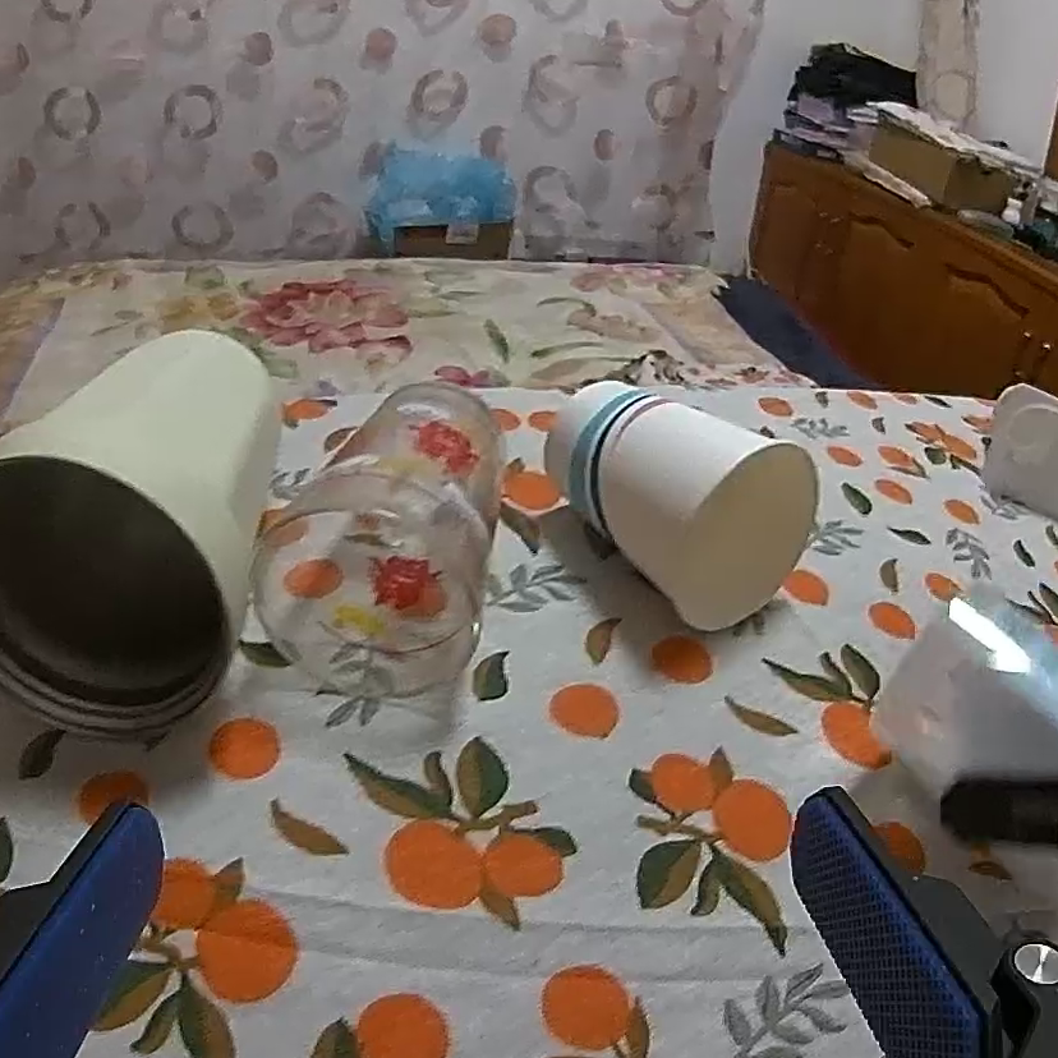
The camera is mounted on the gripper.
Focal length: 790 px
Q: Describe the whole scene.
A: A pale green cup, a clear cup with red decorations and a white cup with coloured bands lie on their sides on an orange-print cloth, with blue gripper pads in front of them. Some whitish objects sit at the right edge. Behind are a floral-patterned cover, a patterned curtain, a blue plastic bag on a box, and a wooden cabinet piled with things.
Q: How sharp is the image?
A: It is somewhat soft and grainy, and the pale object at the right edge is blurry.
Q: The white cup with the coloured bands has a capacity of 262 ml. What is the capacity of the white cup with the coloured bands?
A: Its capacity is 262 ml.
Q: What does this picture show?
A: A gripper with blue pads is reaching toward several cups lying on their sides on a white cloth printed with oranges and leaves.
Q: From end to end, how long is the white paper cup @ (684,505)? (in centimetres)
A: 10.0 cm
